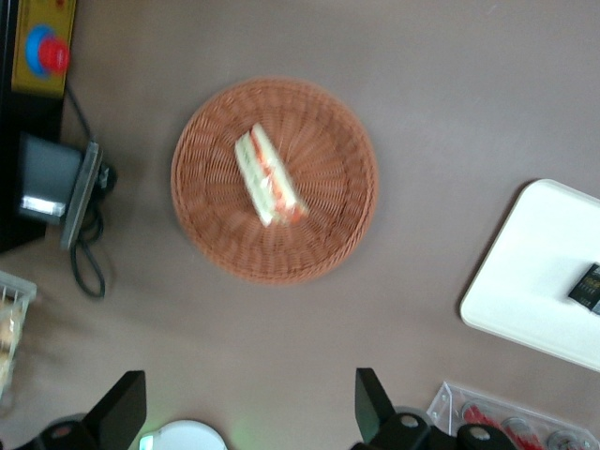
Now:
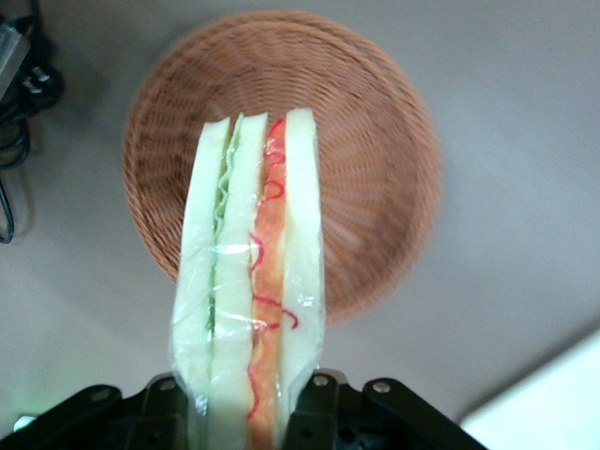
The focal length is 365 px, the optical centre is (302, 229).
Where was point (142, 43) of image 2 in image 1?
[161, 128]
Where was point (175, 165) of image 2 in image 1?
[206, 196]
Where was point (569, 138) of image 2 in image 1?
[438, 91]
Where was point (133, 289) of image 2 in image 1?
[200, 298]
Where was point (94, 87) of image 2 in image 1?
[136, 167]
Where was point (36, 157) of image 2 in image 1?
[108, 228]
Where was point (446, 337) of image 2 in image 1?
[423, 246]
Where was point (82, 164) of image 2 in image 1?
[140, 221]
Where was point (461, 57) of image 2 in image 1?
[356, 68]
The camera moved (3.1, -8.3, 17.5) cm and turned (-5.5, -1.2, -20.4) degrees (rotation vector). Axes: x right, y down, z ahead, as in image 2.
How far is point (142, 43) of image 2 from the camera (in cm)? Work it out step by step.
In image 1: (161, 128)
Lens distortion: small
With the camera's turn undone = (161, 128) rotated by (5.5, 1.2, 20.4) degrees = (216, 47)
Disparity in x = 216 − 142 = 74 px
Pixels from centre = 216 − 302 = -86 px
Depth = (focal length × move right − pixels from centre × move ahead) / disparity = (365 × 3.1 − (-86) × 17.5) / 74 = (1131.5 − (-1505)) / 74 = 2636.5 / 74 = 35.6 cm
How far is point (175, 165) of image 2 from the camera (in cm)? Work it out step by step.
In image 1: (206, 196)
Lens distortion: small
With the camera's turn undone = (206, 196) rotated by (5.5, 1.2, 20.4) degrees = (236, 131)
Disparity in x = 236 − 175 = 61 px
Pixels from centre = 236 − 302 = -66 px
Depth = (focal length × move right − pixels from centre × move ahead) / disparity = (365 × 3.1 − (-66) × 17.5) / 61 = (1131.5 − (-1155)) / 61 = 2286.5 / 61 = 37.5 cm
